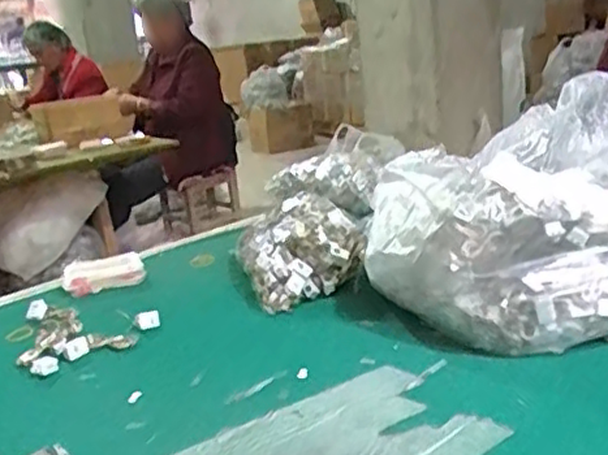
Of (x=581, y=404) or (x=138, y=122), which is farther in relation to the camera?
(x=138, y=122)

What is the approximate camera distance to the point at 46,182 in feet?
7.704

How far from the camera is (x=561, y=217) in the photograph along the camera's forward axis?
712 mm

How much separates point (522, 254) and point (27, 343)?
59.8cm

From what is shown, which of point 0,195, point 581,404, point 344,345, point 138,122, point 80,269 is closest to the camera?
point 581,404

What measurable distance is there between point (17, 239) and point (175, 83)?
2.597 ft

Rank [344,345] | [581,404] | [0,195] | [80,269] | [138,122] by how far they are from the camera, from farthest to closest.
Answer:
[138,122]
[0,195]
[80,269]
[344,345]
[581,404]

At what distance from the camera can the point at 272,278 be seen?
0.924m

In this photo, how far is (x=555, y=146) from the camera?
747mm

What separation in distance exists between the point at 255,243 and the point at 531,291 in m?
0.386

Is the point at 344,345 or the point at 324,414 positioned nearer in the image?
the point at 324,414

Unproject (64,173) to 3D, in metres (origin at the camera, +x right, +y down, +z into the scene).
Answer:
(-0.765, -0.173, 2.343)

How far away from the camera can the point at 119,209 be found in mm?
2806

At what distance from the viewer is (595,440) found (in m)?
0.592

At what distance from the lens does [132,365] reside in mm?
824

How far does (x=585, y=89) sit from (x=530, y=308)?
0.272 m

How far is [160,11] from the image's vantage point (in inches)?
102.54

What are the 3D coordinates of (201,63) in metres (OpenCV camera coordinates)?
(-0.396, -0.635, 2.818)

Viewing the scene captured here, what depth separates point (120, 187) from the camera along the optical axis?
2.659 meters

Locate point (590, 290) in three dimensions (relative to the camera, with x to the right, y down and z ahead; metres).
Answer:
(0.285, 0.063, 0.721)

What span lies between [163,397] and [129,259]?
0.404 meters

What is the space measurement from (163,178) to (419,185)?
7.095ft

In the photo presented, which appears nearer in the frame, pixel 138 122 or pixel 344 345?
pixel 344 345
